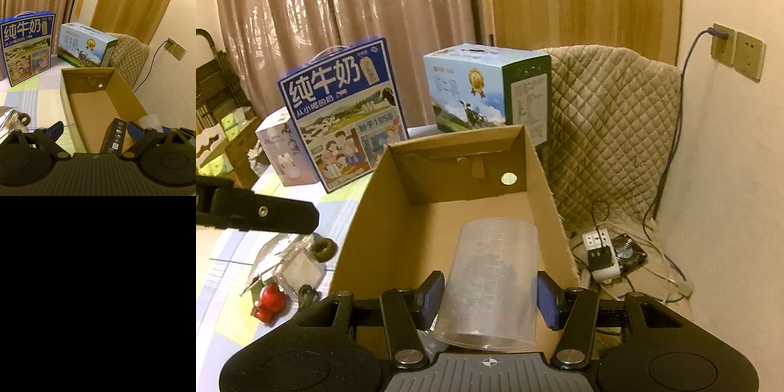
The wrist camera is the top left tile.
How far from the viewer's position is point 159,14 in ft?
1.857

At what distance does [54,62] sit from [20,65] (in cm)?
23.0

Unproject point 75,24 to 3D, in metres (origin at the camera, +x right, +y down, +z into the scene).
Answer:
(-0.115, -0.387, 0.499)

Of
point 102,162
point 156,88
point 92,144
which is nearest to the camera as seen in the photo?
point 102,162

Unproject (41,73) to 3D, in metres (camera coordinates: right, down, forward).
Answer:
(-0.274, -0.120, 0.491)

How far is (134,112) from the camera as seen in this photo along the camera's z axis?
0.374m

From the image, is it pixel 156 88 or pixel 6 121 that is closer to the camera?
pixel 6 121

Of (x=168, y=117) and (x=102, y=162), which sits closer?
(x=102, y=162)

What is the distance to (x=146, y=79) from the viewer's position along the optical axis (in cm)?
87.3

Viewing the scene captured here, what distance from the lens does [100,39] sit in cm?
43.4

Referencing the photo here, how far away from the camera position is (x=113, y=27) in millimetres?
600

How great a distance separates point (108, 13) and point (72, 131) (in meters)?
0.632

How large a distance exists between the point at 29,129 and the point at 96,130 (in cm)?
23.5

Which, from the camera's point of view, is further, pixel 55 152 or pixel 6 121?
pixel 6 121

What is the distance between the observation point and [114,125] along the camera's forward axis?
325 millimetres

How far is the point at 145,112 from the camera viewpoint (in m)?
0.330

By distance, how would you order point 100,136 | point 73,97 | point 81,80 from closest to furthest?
point 100,136
point 81,80
point 73,97

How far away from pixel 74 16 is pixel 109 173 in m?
1.093

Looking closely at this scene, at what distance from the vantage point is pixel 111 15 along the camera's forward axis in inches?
20.81

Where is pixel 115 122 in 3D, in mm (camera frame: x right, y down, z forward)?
(53, 73, 334)

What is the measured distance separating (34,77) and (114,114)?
397 millimetres

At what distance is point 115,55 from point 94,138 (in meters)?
0.546

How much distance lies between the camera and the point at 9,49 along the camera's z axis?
0.897ft
